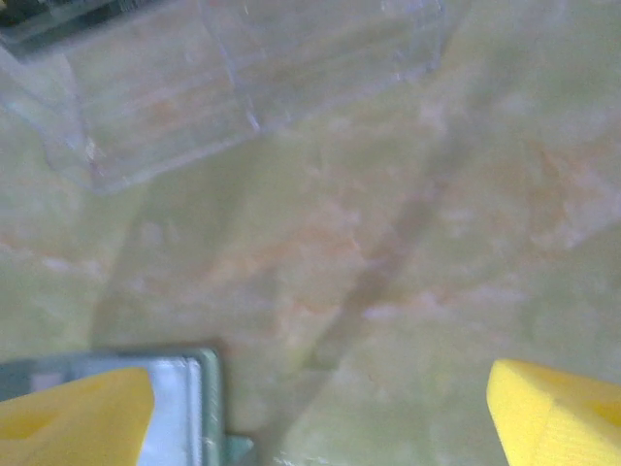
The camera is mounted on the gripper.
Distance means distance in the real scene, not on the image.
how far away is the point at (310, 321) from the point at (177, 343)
about 0.069 metres
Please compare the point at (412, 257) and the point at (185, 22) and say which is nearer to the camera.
the point at (412, 257)
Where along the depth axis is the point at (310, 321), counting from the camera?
about 0.182 metres
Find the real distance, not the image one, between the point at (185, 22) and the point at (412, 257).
about 0.186 metres
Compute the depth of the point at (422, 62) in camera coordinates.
about 0.193 metres
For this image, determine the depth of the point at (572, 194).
about 0.173 metres
